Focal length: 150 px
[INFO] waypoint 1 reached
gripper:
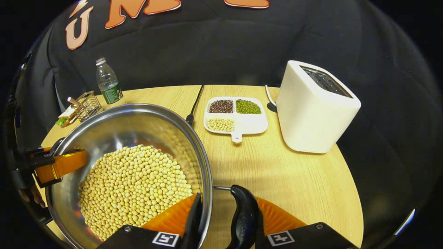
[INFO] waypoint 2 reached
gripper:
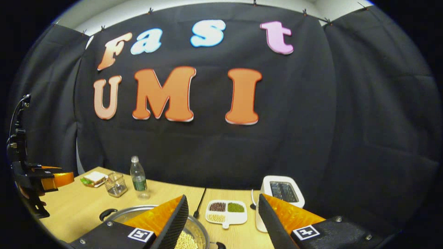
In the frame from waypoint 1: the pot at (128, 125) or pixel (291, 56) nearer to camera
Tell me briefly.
Pretty sure it's the pot at (128, 125).

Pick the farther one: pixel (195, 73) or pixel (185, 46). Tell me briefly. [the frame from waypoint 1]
Pixel (195, 73) is deeper.

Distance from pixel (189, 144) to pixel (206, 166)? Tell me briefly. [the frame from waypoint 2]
15.4 cm

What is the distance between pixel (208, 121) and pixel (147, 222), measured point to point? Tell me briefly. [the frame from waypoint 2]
My estimate is 61.9 cm.

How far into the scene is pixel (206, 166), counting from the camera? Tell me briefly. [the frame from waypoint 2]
Somewhere near 71.0 cm.

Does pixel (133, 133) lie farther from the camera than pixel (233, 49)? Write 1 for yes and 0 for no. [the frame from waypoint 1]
0

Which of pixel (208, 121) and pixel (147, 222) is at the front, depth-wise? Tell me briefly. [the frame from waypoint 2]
Going with pixel (147, 222).

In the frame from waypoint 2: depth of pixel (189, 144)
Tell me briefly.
It's roughly 70.2 cm from the lens.

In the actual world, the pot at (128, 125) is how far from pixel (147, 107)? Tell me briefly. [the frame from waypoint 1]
That's roughly 5.5 cm.

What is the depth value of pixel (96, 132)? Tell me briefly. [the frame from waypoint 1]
Depth: 18.7 cm.

